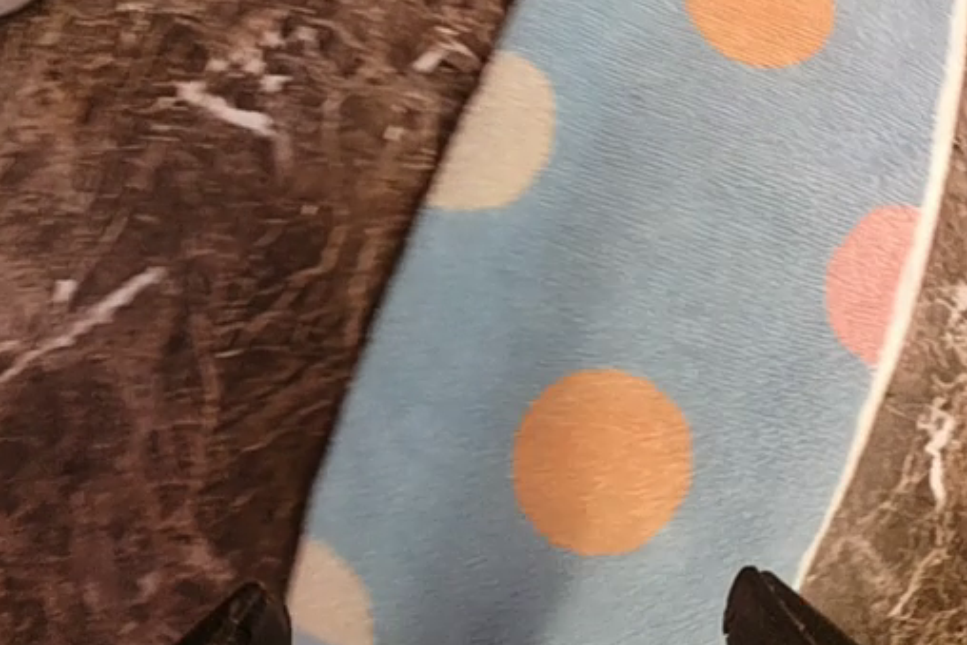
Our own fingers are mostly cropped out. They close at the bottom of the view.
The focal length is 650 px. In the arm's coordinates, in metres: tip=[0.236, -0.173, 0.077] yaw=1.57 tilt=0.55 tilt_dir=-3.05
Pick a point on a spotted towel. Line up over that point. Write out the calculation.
Spotted towel: at (631, 356)
Where the gripper would land: (523, 524)
Error right in the image ~ 0.028 m
Error up in the image ~ 0.041 m
Image right, in the arm's axes = (cos(yaw), sin(yaw)) = (cos(1.57), sin(1.57)) = (0.001, 1.000)
Image up, in the arm's axes = (-sin(yaw), cos(yaw)) = (-1.000, 0.001)
Move = error right * image right + error up * image up = 0.028 * (0.001, 1.000) + 0.041 * (-1.000, 0.001) = (-0.041, 0.028) m
Goal = tip + move = (0.236, -0.173) + (-0.041, 0.028) = (0.195, -0.145) m
Length of the move = sqrt((-0.041)**2 + 0.028**2) = 0.050 m
Lined up before the move (within 0.02 m)? 0.050 >= 0.02, so no
